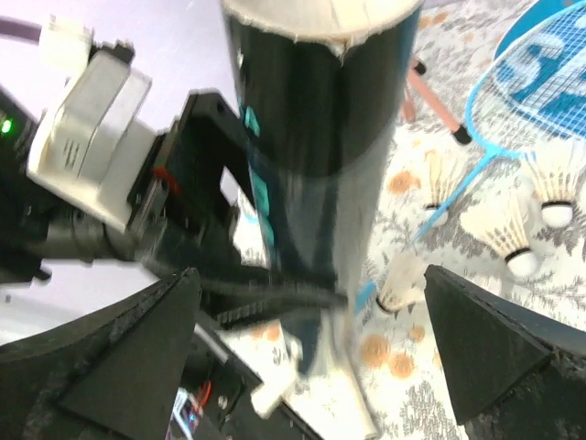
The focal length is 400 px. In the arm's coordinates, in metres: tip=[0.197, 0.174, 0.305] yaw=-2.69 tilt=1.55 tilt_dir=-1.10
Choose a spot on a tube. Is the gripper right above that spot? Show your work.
Tube: at (315, 137)
Where the gripper would land: (537, 415)
Error right in the picture ≈ 0.027 m (as if seen from straight overhead; perspective puts the point's pixel left of the landing spot)
Error up in the picture ≈ 0.027 m
Picture right, in the arm's axes = (cos(yaw), sin(yaw)) = (cos(-2.69), sin(-2.69)) = (-0.900, -0.436)
Picture up, in the arm's axes = (-sin(yaw), cos(yaw)) = (0.436, -0.900)
Move = error right × picture right + error up × picture up = 0.027 × (-0.900, -0.436) + 0.027 × (0.436, -0.900) = (-0.013, -0.036) m
Goal = tip + move = (0.197, 0.174) + (-0.013, -0.036) = (0.184, 0.138) m
Length of the move = √((-0.013)² + (-0.036)²) = 0.038 m
Lined up (within 0.02 m)? 0.038 ≥ 0.02, so no
